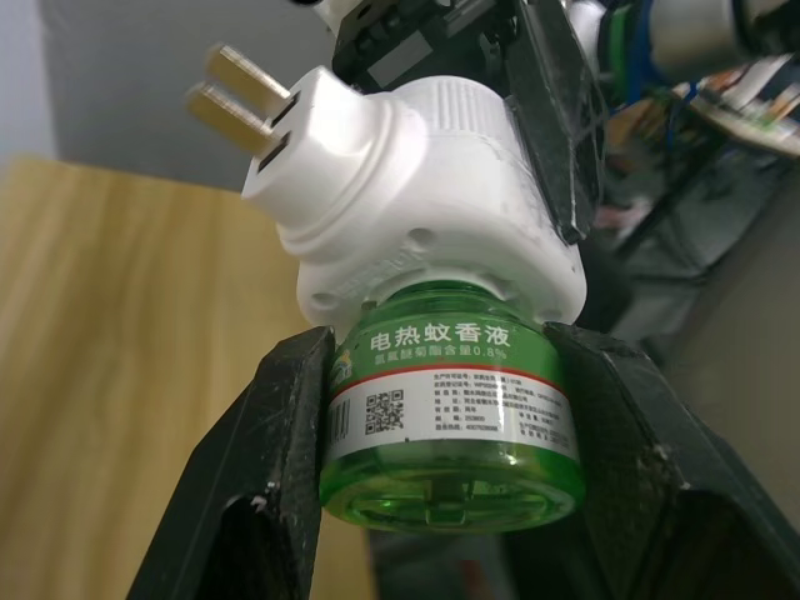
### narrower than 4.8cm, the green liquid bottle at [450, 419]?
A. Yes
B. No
A

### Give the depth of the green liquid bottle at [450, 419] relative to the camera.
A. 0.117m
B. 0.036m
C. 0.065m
C

